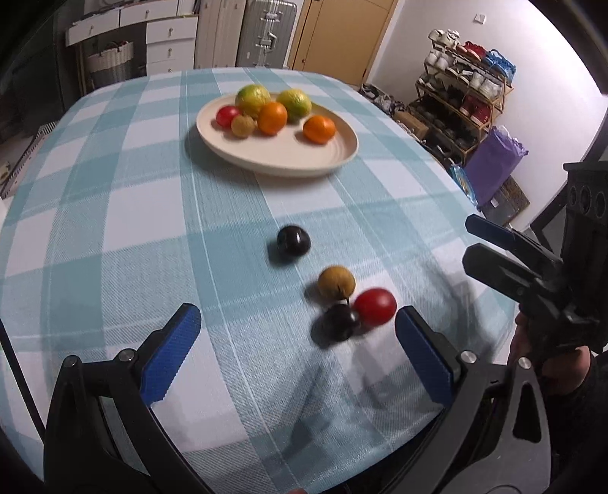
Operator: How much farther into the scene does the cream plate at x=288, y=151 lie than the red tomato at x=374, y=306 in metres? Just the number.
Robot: 0.122
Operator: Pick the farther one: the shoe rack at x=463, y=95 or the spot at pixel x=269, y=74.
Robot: shoe rack at x=463, y=95
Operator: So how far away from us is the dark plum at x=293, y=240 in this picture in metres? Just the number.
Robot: 0.191
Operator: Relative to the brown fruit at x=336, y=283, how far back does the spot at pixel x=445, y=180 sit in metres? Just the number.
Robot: 0.217
